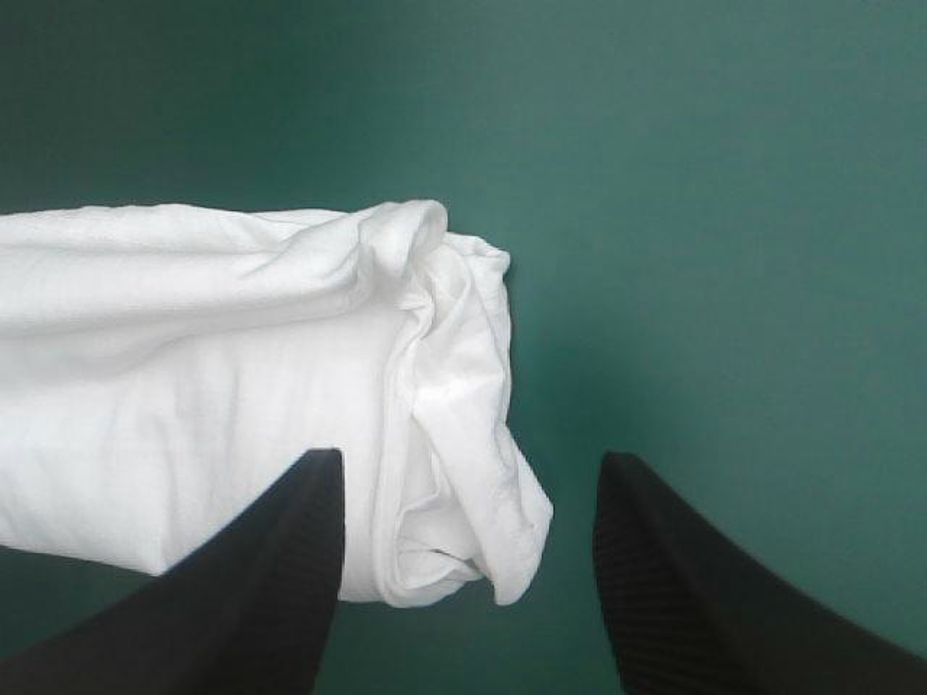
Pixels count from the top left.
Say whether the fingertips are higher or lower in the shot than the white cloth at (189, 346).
Lower.
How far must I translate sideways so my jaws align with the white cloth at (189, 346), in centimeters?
Left by 10cm.
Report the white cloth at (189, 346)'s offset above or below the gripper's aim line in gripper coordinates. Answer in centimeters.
Down by 3cm.
